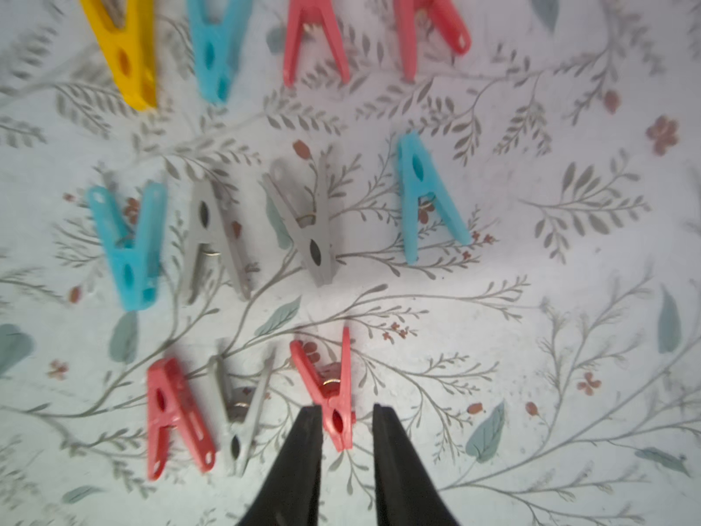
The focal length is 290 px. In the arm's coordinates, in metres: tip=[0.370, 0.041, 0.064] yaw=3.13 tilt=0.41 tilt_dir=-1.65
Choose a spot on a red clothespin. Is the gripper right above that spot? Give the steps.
Red clothespin: pixel (172, 410)
Spot straight below the gripper: (345, 362)
Offset right in the image ≈ -0.083 m
Offset up in the image ≈ -0.020 m
Image right, in the arm's axes = (cos(yaw), sin(yaw)) = (cos(3.13), sin(3.13)) = (-1.000, 0.012)
Image up, in the arm's axes = (-sin(yaw), cos(yaw)) = (-0.012, -1.000)
Move = offset right · image right + offset up · image up = -0.083 · (-1.000, 0.012) + (-0.020) · (-0.012, -1.000) = (0.083, 0.019) m
Goal = tip + move = (0.370, 0.041) + (0.083, 0.019) = (0.453, 0.060) m
Length of the move = √(0.083² + 0.019²) = 0.085 m
Lined up (within 0.02 m)? 0.085 ≥ 0.02, so no
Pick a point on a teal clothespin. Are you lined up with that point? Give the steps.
Teal clothespin: pixel (415, 167)
Spot straight below the gripper: (345, 362)
Offset right in the image ≈ 0.032 m
Offset up in the image ≈ 0.088 m
Image right, in the arm's axes = (cos(yaw), sin(yaw)) = (cos(3.13), sin(3.13)) = (-1.000, 0.012)
Image up, in the arm's axes = (-sin(yaw), cos(yaw)) = (-0.012, -1.000)
Move = offset right · image right + offset up · image up = 0.032 · (-1.000, 0.012) + 0.088 · (-0.012, -1.000) = (-0.033, -0.088) m
Goal = tip + move = (0.370, 0.041) + (-0.033, -0.088) = (0.337, -0.047) m
Length of the move = √((-0.033)² + (-0.088)²) = 0.094 m
Lined up (within 0.02 m)? 0.094 ≥ 0.02, so no
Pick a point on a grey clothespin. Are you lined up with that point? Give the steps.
Grey clothespin: pixel (210, 231)
Spot straight below the gripper: (345, 362)
Offset right in the image ≈ -0.062 m
Offset up in the image ≈ 0.059 m
Image right, in the arm's axes = (cos(yaw), sin(yaw)) = (cos(3.13), sin(3.13)) = (-1.000, 0.012)
Image up, in the arm's axes = (-sin(yaw), cos(yaw)) = (-0.012, -1.000)
Move = offset right · image right + offset up · image up = -0.062 · (-1.000, 0.012) + 0.059 · (-0.012, -1.000) = (0.061, -0.060) m
Goal = tip + move = (0.370, 0.041) + (0.061, -0.060) = (0.431, -0.019) m
Length of the move = √(0.061² + (-0.060)²) = 0.086 m
Lined up (within 0.02 m)? 0.086 ≥ 0.02, so no
